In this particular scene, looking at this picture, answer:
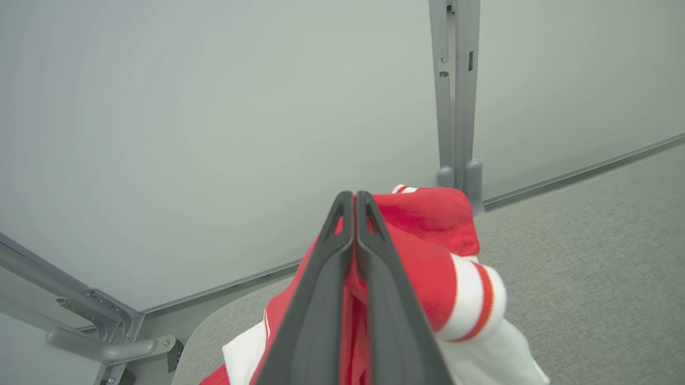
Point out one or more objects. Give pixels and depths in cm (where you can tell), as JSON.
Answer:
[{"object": "garment", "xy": [435, 260]}, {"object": "counter", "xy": [601, 243], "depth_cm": 30.8}, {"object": "pale wall", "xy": [213, 133], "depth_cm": 50.3}, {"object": "grey post", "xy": [454, 83], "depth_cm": 51.4}]

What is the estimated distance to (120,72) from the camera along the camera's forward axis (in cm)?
41.3

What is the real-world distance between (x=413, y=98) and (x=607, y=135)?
55.5cm

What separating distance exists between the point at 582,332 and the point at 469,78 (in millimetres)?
438

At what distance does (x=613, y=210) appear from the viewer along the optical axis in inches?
13.14

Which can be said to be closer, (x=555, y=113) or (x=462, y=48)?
(x=462, y=48)

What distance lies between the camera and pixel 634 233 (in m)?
0.303

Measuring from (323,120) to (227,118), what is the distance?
175 millimetres

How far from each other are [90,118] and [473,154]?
764 millimetres

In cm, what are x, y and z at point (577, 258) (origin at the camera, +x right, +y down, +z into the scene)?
(27.1, 7.7, 30.2)

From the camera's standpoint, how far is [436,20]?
0.437m

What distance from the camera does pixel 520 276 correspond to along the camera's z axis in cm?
30.7

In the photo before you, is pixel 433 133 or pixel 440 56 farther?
pixel 433 133

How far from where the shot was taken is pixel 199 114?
47.6cm

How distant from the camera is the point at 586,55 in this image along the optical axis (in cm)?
50.4

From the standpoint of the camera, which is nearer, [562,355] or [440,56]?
[562,355]

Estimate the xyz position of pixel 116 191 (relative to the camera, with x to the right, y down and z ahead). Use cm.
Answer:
(-46.2, -0.3, 54.5)

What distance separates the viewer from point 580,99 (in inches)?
22.45
